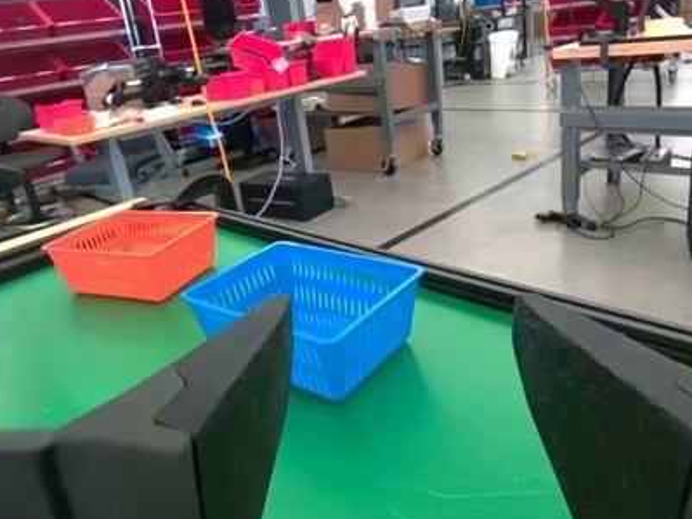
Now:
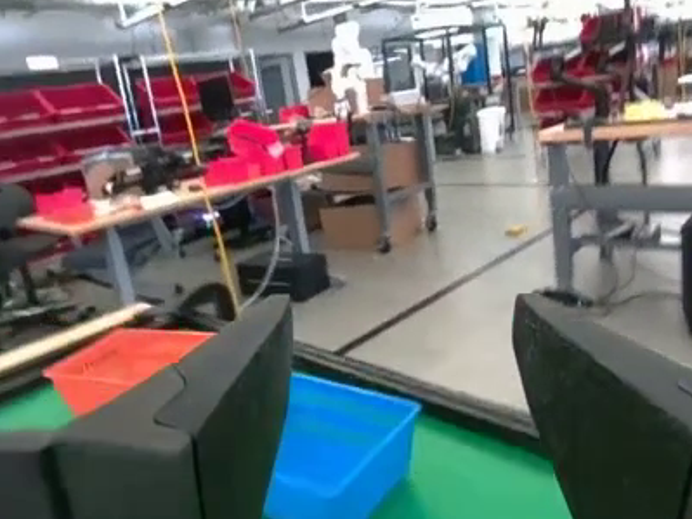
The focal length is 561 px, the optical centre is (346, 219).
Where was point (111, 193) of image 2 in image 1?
[112, 105]
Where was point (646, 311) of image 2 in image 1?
[649, 235]
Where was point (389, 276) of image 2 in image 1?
[393, 198]
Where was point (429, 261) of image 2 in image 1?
[434, 183]
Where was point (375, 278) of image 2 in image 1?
[379, 199]
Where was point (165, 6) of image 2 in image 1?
out of view
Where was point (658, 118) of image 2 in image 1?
[679, 34]
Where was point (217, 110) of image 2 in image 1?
[220, 25]
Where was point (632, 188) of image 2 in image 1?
[645, 110]
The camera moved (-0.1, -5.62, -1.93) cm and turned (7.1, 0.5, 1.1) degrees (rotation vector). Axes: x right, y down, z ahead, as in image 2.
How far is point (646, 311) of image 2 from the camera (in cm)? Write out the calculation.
Match in image 1: (649, 235)
Lens distortion: small
Without the rotation = (649, 235) rotated by (-7.1, -0.5, -1.1) degrees = (647, 299)
Shift in y = 299 - 311 = -12 px
Pixels from centre = 299 - 219 = 80 px
Depth = (focal length * move down - pixels from centre * move ahead) / shift = (561 * (-5.62) - 80 * (-1.93)) / (-12) = (-3152.82 - (-154.4)) / (-12) = -2998.42 / (-12) = 249.9 cm
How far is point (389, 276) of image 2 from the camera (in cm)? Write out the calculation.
Match in image 1: (393, 198)
Lens distortion: small
Without the rotation = (393, 198) rotated by (-7.1, -0.5, -1.1) degrees = (388, 267)
Shift in y = 267 - 276 = -9 px, too small to triangulate
Estimated depth ≈ 350.5 cm
